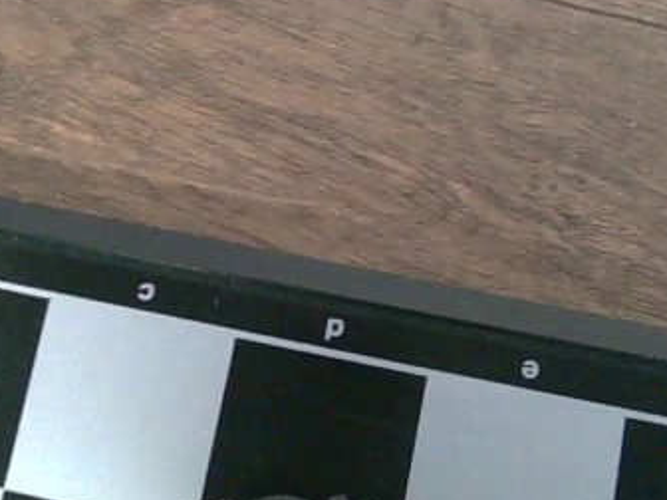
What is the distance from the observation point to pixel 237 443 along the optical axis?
12.2cm

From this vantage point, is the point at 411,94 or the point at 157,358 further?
the point at 411,94

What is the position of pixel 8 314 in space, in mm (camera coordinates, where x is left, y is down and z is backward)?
(54, 11, -124)

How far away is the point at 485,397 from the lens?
12.5cm

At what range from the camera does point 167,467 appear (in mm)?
121

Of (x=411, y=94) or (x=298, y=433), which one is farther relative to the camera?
(x=411, y=94)

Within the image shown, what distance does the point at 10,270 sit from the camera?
0.126 metres

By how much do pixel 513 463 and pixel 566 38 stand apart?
8.3cm

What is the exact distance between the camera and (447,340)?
126mm

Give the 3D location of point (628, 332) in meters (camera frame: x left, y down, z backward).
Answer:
(-0.047, 0.013, -0.128)

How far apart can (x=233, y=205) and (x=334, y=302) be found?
0.033 m

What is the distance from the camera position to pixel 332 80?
0.152 meters

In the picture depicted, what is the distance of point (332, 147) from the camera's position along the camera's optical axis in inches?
5.89

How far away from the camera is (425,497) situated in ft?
0.400

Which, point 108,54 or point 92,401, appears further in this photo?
point 108,54

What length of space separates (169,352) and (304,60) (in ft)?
0.211

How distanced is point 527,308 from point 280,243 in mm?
46
